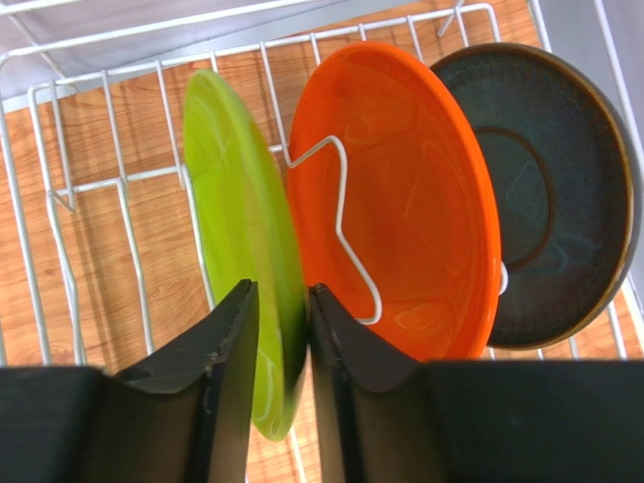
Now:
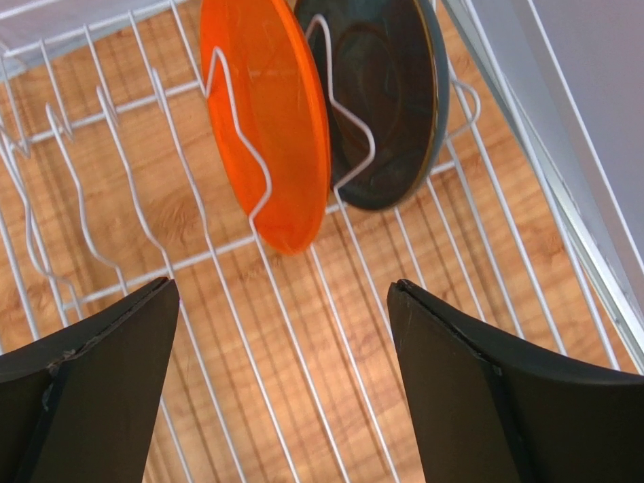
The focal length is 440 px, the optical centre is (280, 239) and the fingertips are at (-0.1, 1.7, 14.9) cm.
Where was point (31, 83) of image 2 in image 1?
[84, 110]
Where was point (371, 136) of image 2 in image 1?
[505, 271]
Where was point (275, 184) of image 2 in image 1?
[386, 307]
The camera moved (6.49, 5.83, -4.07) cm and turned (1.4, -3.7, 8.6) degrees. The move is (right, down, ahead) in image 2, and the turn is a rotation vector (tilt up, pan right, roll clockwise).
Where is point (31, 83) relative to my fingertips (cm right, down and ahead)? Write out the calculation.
Same point in image 1: (84, 110)
Lens distortion: small
With the camera's turn undone = (84, 110) rotated by (-1.4, 3.7, -8.6) degrees = (103, 152)
Parallax in x = 103 - 31 = 72 px
Pixels from centre = 103 - 280 = -177 px
Depth = (focal length * move right - pixels from centre * move ahead) / parallax = (440 * 6.49 - (-177) * (-4.07)) / 72 = (2855.6 - 720.39) / 72 = 2135.21 / 72 = 29.7 cm
Right of the camera: about -17.1 cm
Down from the camera: about -10.7 cm
Offset = (right, down, depth) - fingertips = (-17.1, -10.7, 29.7) - (-0.1, 1.7, 14.9) = (-17.0, -12.4, 14.8) cm
Between the fingers? no
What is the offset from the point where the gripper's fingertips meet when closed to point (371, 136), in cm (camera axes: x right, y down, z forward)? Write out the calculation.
Same point in image 1: (505, 271)
Lens distortion: small
With the camera's turn undone = (505, 271) rotated by (-1.4, 3.7, -8.6) degrees = (546, 246)
Parallax in x = 546 - 371 = 175 px
Pixels from centre = 546 - 280 = 266 px
Depth = (focal length * move right - pixels from centre * move ahead) / parallax = (440 * 6.49 - 266 * (-4.07)) / 175 = (2855.6 - (-1082.62)) / 175 = 3938.22 / 175 = 22.5 cm
Right of the camera = (x - centre x) * depth / focal length = (371 - 280) * 22.5 / 440 = 4.7 cm
Down from the camera = (y - centre y) * depth / focal length = (136 - 239) * 22.5 / 440 = -5.3 cm
Offset = (right, down, depth) - fingertips = (4.7, -5.3, 22.5) - (-0.1, 1.7, 14.9) = (4.8, -7.0, 7.6) cm
Between the fingers? no
